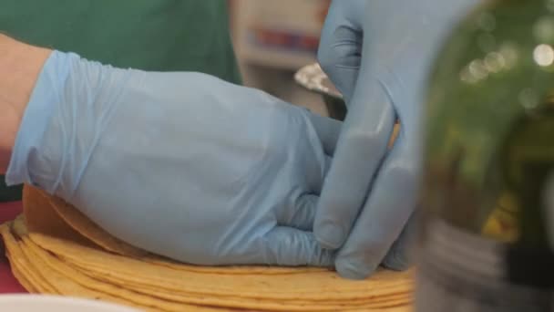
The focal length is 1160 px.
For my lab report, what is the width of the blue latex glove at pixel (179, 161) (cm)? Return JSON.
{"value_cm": 9.2}
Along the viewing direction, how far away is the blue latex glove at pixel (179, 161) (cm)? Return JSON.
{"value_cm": 57.2}
